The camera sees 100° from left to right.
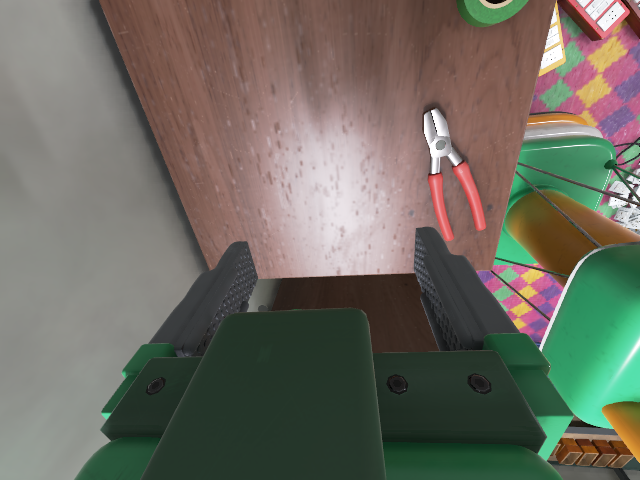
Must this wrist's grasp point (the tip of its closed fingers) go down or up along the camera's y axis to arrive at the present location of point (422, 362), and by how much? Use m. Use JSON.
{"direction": "down", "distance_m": 0.021}

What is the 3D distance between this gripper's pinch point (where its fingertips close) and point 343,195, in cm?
21.8

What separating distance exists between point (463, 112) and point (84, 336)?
0.460 metres

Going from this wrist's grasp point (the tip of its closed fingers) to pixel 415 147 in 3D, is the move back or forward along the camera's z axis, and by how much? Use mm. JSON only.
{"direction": "forward", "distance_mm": 165}

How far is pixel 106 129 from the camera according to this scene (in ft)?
0.984

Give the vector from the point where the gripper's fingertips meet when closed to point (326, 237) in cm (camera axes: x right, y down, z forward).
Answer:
(0.3, -1.2, 24.1)

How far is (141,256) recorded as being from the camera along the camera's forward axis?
0.337 m

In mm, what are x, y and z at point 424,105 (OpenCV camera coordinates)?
(117, -150, 299)

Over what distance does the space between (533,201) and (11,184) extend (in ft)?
3.252

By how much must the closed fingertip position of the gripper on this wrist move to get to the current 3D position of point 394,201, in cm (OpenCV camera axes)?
(9.4, -6.0, 20.2)

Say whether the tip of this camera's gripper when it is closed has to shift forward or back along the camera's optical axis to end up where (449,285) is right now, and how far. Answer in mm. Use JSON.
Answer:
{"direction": "back", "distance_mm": 55}

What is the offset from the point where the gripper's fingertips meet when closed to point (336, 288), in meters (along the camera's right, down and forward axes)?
(0.042, 0.134, 0.632)

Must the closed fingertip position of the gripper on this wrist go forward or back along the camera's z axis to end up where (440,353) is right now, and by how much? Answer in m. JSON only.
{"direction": "back", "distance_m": 0.091}

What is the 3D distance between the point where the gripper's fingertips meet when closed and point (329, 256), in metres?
0.259

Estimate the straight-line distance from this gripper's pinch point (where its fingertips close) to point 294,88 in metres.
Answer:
0.235

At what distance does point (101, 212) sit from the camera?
28.8cm

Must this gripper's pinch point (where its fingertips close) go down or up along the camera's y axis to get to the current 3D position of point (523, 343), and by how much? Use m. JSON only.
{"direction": "down", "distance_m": 0.020}

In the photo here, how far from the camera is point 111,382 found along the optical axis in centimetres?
28.9

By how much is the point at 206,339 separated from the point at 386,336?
1.909 ft

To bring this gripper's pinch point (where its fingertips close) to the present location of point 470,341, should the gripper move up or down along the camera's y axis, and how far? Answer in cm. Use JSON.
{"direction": "down", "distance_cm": 2.2}
